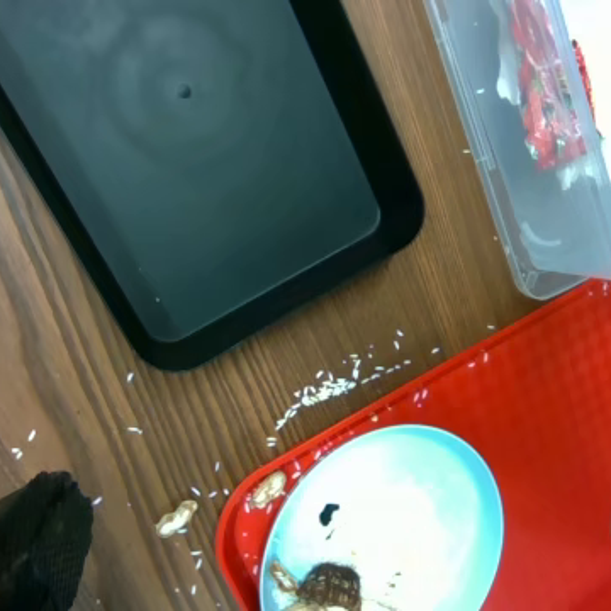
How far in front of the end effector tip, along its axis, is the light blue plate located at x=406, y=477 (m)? Estimated 0.223 metres.
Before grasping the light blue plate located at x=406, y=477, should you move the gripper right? yes
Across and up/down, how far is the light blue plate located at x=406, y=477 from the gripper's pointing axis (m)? The gripper should go 0.039 metres to the right and 0.205 metres down.
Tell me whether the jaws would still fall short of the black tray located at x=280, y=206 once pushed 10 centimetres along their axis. yes
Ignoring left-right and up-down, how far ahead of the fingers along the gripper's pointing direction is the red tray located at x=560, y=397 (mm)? 299 millimetres or so.
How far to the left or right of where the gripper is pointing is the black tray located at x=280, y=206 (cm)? Around 4.4 centimetres to the left.
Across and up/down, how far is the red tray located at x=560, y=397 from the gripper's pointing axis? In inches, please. To center the red tray located at x=560, y=397 on the tool axis, the gripper moves 6.7 inches to the right and 7.5 inches down.
